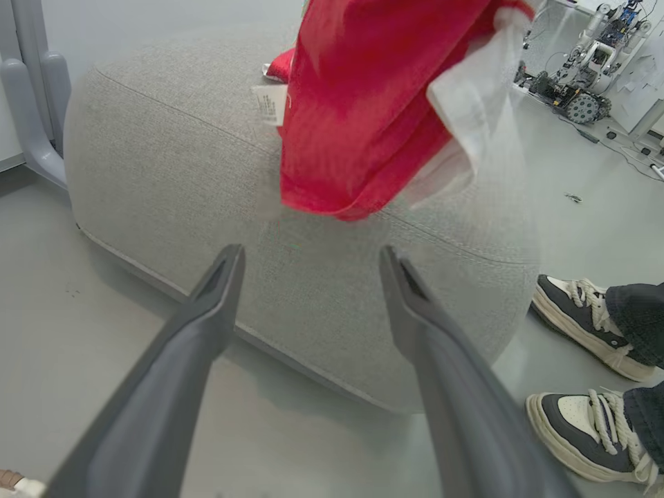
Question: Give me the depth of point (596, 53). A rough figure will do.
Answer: approximately 295cm

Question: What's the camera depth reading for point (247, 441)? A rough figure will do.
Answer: approximately 42cm

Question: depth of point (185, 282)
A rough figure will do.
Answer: approximately 39cm

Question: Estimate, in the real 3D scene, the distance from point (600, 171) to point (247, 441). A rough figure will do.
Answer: approximately 225cm

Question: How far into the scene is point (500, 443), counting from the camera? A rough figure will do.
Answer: approximately 6cm

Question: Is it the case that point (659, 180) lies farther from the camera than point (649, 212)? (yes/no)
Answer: yes

